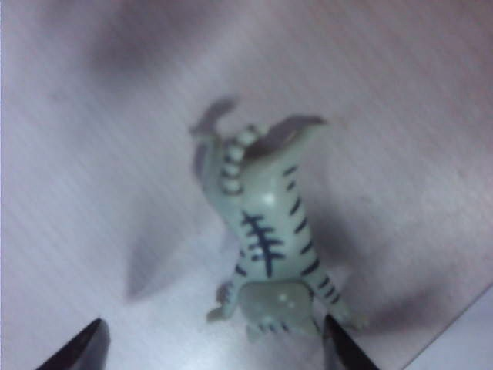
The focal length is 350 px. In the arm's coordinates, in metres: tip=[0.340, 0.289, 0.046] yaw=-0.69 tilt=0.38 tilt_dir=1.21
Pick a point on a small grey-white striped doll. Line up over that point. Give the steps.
Small grey-white striped doll: pixel (266, 247)
Going straight down, the gripper lands at: (223, 307)
Offset right in the picture ≈ 0.013 m
Offset up in the picture ≈ 0.024 m
Picture right, in the arm's axes = (cos(yaw), sin(yaw)) = (cos(-0.69), sin(-0.69)) = (0.771, -0.637)
Picture up, in the arm's axes = (-sin(yaw), cos(yaw)) = (0.637, 0.771)
Move = offset right × picture right + offset up × picture up = 0.013 × (0.771, -0.637) + 0.024 × (0.637, 0.771) = (0.025, 0.010) m
Target = tip + move = (0.340, 0.289) + (0.025, 0.010) = (0.365, 0.299) m
Distance to move = √(0.025² + 0.010²) = 0.027 m
Already lined up (within 0.02 m)? 0.027 ≥ 0.02, so no
